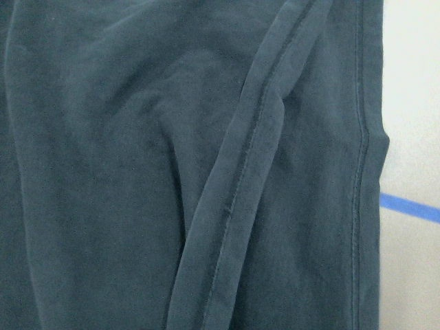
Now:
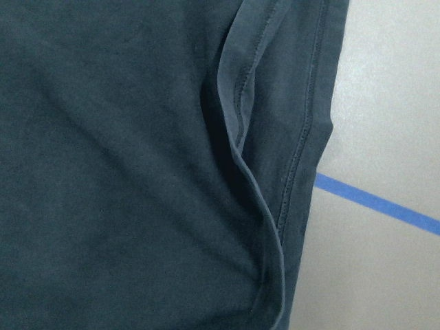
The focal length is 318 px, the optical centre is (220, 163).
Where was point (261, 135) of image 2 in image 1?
[322, 155]
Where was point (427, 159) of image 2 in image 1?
out of view
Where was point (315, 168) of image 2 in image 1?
[378, 181]
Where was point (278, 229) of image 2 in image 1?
[354, 247]
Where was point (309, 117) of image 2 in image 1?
[364, 133]
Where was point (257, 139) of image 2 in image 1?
[318, 160]
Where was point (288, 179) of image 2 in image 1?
[355, 194]
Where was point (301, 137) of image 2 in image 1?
[361, 153]
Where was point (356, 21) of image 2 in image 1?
[392, 37]
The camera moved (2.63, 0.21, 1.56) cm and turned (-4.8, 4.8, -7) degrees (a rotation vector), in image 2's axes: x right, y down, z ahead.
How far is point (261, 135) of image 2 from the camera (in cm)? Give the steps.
Match in image 1: (322, 155)
Lens distortion: small
With the camera's turn undone = (322, 155) rotated by (4.8, -4.8, 7) degrees = (296, 139)
Disparity in x = 296 - 261 = 35 px
Pixels from centre = 296 - 220 = 76 px
Depth = (focal length × move right - pixels from centre × move ahead) / disparity = (318 × 2.63 - 76 × 1.56) / 35 = (836.34 - 118.56) / 35 = 717.78 / 35 = 20.5 cm
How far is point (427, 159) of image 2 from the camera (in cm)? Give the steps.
Match in image 1: out of view, so can't triangulate
Depth by eye ≈ 22.7 cm
